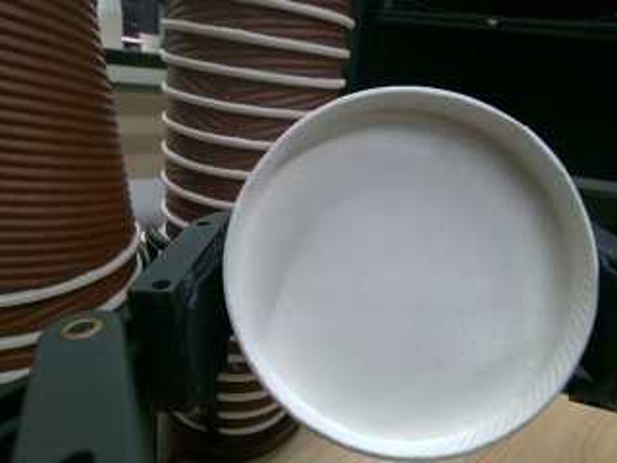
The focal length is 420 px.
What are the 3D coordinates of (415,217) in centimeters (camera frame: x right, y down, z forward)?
(2.4, -0.3, 9.1)

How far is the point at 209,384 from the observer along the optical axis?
3.45 inches

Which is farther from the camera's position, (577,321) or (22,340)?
(22,340)

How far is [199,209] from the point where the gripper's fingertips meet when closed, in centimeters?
11.5

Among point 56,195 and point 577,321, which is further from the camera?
point 56,195

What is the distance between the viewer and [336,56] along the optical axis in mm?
192

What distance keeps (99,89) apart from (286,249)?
0.10 m

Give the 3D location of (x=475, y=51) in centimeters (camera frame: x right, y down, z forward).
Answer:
(38.7, -41.8, 93.7)

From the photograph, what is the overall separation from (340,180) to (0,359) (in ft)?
0.43

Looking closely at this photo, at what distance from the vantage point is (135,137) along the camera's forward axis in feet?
5.22

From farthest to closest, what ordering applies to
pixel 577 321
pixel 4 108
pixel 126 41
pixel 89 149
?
1. pixel 126 41
2. pixel 89 149
3. pixel 4 108
4. pixel 577 321

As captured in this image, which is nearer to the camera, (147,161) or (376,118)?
(376,118)

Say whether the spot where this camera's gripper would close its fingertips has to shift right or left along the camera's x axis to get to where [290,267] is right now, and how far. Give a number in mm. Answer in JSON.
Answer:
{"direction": "left", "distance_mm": 23}

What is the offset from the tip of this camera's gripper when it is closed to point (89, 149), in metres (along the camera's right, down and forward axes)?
(-0.093, -0.035, 0.036)

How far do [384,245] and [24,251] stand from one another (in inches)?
4.51

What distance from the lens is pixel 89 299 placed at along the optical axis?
156 mm

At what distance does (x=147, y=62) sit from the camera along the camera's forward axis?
1.13 meters

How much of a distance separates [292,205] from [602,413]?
13.68 inches

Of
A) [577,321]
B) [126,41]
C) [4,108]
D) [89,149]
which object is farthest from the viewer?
[126,41]

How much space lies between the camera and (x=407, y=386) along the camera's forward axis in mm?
86

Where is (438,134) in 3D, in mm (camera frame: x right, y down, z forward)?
(29, -21, 90)

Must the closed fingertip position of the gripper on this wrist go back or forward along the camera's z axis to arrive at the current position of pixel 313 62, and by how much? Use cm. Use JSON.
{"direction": "forward", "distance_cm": 7.1}

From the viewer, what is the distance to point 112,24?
1508mm

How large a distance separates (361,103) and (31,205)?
110mm

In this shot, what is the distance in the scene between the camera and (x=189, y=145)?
19.4 centimetres

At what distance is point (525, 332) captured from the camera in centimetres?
8.4

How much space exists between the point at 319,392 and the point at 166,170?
6.35 inches
